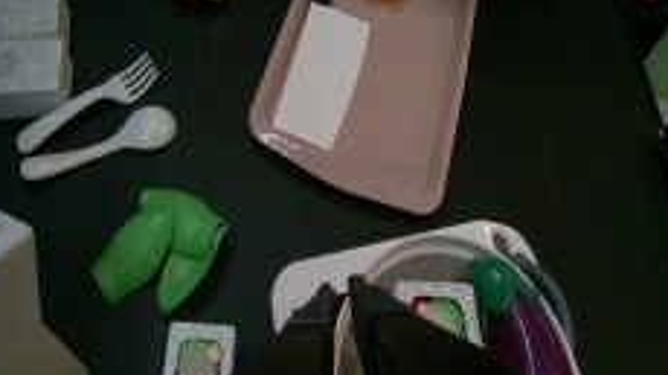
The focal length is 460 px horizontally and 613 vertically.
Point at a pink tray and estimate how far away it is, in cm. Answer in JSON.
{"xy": [396, 135], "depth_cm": 39.0}
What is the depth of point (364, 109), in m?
0.394
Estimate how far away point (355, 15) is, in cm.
42.7
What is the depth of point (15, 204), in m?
0.340
